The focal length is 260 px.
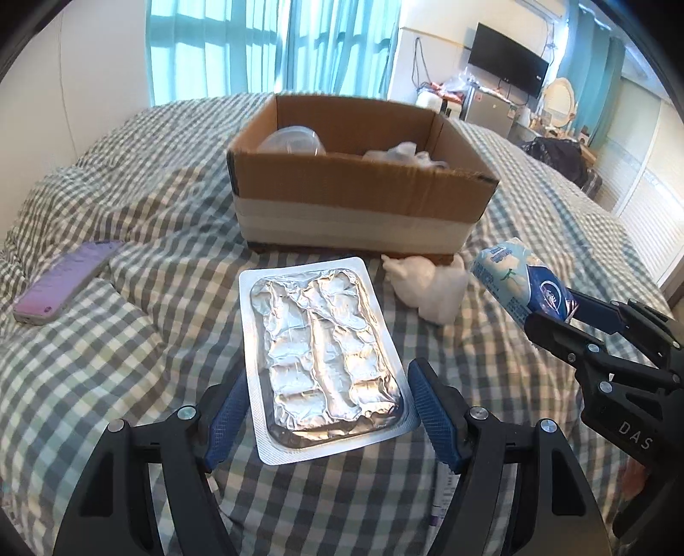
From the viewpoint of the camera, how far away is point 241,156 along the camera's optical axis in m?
0.159

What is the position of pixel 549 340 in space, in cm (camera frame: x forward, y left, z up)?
(10.7, -12.1, -2.6)

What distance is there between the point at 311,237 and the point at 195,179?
20.0cm

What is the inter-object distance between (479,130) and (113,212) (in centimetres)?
75.1

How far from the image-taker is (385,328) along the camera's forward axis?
121 mm

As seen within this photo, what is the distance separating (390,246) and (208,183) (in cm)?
22.4

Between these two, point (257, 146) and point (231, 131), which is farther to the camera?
point (231, 131)

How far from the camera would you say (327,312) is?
4.70 inches

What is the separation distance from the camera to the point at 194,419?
0.221 feet

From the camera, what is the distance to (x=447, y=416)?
0.073 m

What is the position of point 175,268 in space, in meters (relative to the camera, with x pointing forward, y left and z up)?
(0.203, 0.138, 0.022)

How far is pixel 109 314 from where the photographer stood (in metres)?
0.154

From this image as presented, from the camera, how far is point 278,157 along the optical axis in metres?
0.160

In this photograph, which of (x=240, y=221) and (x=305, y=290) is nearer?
(x=305, y=290)

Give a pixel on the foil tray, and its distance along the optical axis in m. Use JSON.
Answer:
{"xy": [323, 355], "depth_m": 0.107}

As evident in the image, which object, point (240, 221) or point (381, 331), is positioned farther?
point (240, 221)

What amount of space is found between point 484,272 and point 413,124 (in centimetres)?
25.6

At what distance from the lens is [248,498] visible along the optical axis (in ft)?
0.378
